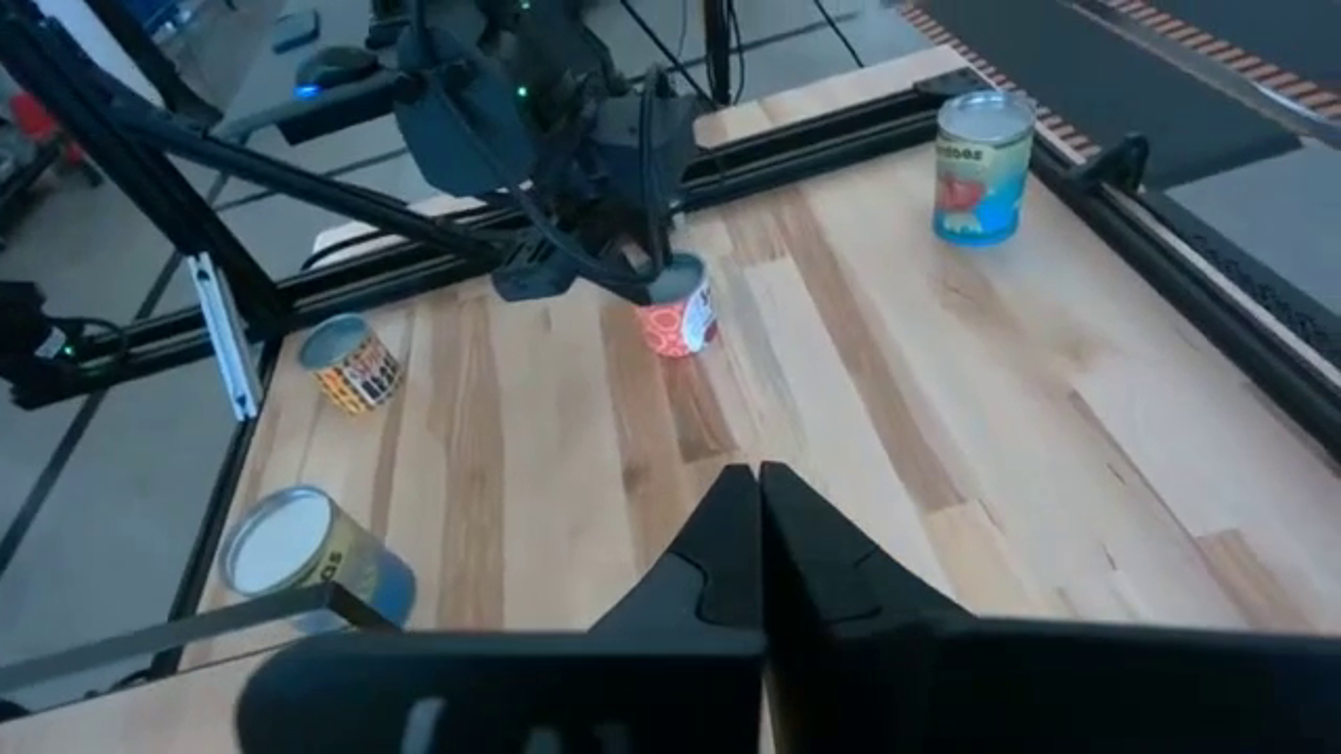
1. quick one: does the pea can at (x=296, y=545) move right or left to get to the red can at (x=677, y=317)?
Right.
2. Quick one: the blue can at (x=985, y=143) narrower than 10 cm? (Y/N)
Y.
3. which direction does the pea can at (x=296, y=545) need to be dragged to reach the blue can at (x=985, y=143), right or left?
Right.
4. Assuming the red can at (x=677, y=317) stays put, should the pea can at (x=296, y=545) be carried down or up in the picture to reach it?
Up.
